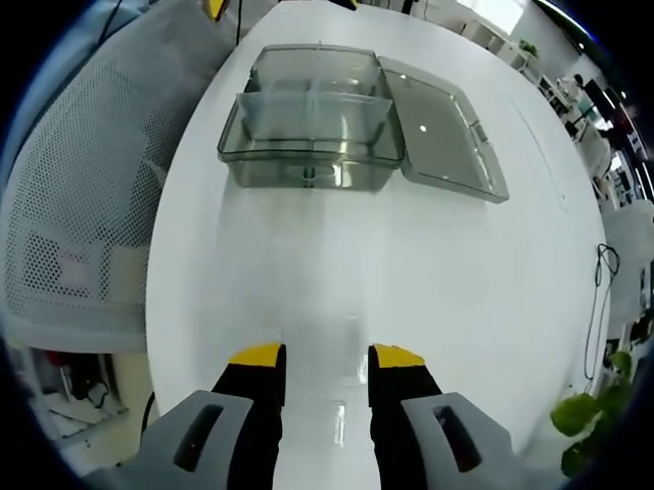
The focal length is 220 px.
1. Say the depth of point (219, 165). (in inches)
That's 6.3 in.
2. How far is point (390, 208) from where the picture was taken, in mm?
164 mm from the camera.
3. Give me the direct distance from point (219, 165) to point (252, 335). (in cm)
It comes to 14.0 cm.
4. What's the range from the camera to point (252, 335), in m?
About 0.135 m from the camera.
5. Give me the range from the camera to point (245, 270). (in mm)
It's 144 mm away.
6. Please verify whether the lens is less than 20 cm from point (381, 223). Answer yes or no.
yes
